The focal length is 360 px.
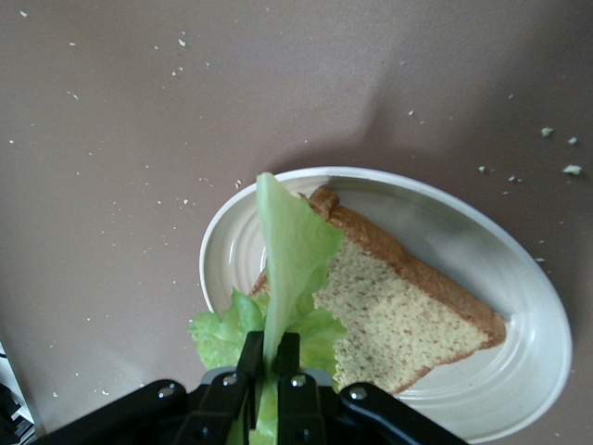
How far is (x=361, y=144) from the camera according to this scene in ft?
0.54

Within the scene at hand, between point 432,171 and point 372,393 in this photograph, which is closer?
point 372,393

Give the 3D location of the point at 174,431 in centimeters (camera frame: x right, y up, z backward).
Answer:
(-3.7, -6.2, -10.5)

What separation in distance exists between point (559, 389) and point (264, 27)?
0.684ft

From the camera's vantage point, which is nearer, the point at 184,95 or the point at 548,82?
the point at 548,82

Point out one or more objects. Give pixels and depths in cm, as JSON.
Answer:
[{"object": "lettuce", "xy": [289, 255], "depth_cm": 14.5}, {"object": "bread", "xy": [403, 311], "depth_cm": 18.0}]

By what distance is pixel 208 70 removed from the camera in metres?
0.18

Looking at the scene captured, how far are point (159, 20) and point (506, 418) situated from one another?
0.27 m

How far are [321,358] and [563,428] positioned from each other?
6.26 inches

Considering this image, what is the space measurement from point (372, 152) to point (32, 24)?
20.8 cm

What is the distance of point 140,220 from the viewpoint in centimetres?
26.3

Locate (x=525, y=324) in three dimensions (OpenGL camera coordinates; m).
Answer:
(0.107, -0.048, -0.168)

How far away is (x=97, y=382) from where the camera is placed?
1.667ft

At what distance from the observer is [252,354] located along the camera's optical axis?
0.14 m

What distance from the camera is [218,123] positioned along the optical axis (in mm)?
191

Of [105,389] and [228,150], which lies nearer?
[228,150]

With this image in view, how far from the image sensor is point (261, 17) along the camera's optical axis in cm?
15.3

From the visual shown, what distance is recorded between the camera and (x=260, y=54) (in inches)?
6.36
